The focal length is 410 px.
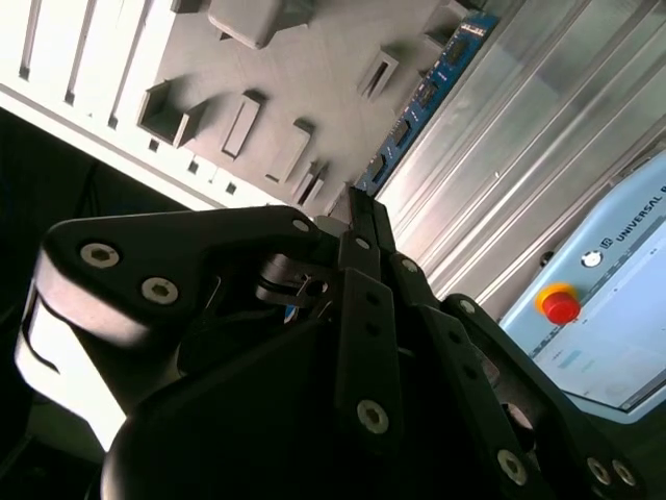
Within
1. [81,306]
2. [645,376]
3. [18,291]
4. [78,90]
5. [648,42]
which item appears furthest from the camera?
[18,291]

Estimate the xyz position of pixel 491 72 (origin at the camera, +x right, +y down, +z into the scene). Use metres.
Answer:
(0.127, -0.138, 0.324)

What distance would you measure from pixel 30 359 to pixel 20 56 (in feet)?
1.24

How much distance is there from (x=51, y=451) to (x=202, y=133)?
2.26m

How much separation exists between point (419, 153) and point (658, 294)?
0.26m

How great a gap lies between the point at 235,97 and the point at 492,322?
292 millimetres

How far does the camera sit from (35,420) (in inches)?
71.28

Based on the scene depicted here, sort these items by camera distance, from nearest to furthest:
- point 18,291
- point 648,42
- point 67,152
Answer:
point 648,42, point 67,152, point 18,291

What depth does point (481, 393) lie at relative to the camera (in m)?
0.08

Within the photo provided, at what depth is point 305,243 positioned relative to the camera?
0.11 m

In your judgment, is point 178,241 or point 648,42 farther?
point 648,42

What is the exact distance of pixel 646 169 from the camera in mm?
315

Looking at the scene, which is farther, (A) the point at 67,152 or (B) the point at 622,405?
(A) the point at 67,152

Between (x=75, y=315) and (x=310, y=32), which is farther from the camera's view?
(x=310, y=32)

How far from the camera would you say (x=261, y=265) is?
11.1 cm

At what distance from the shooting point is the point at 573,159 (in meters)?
0.35

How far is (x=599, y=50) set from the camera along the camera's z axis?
12.24 inches

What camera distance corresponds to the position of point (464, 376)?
3.38 inches

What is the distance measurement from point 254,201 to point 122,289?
1.098 feet

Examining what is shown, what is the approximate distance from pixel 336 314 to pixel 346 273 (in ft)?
0.04

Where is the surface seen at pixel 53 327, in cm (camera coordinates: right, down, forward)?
(-5.1, 1.5, 7.5)

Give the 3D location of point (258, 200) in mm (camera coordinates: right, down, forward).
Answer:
(-70, -44, 398)

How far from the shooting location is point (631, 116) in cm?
33.3
